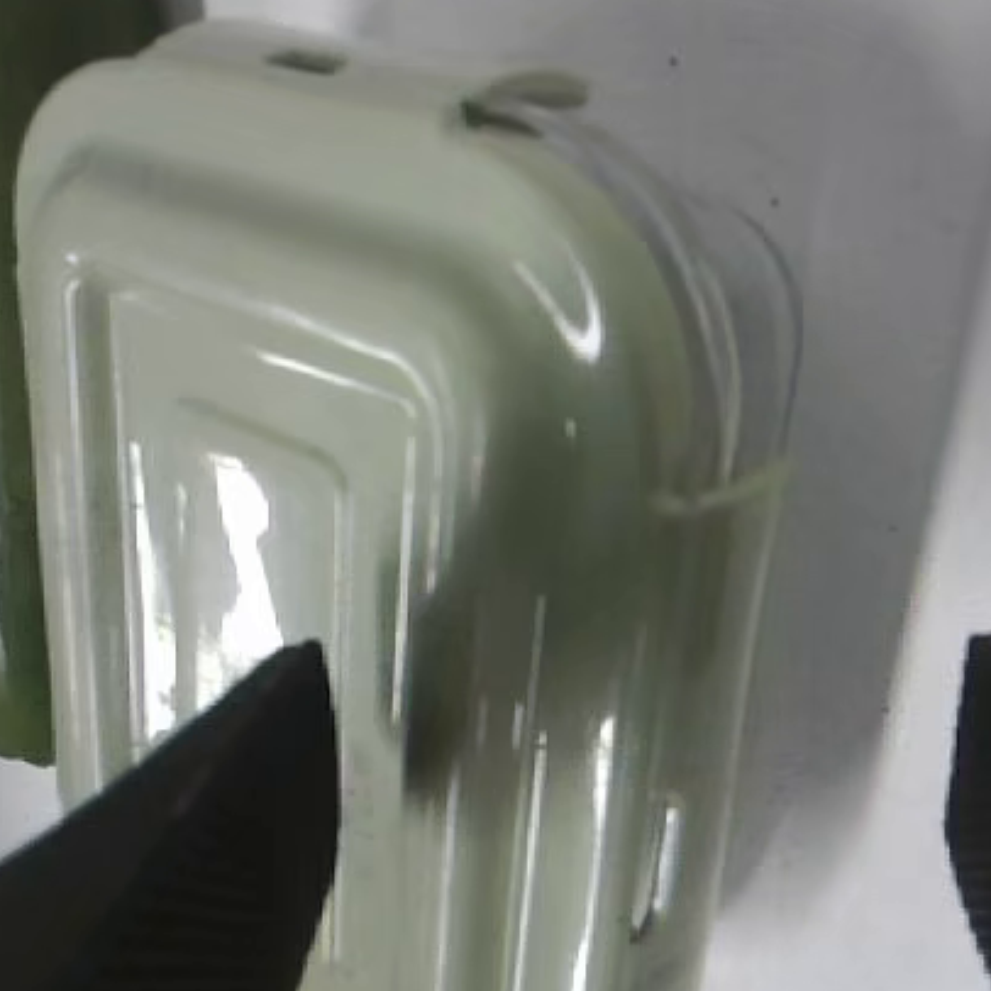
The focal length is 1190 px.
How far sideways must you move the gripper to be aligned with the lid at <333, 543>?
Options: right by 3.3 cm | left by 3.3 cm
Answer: left by 3.3 cm
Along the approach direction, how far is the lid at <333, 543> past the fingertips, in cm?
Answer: 1.6 cm
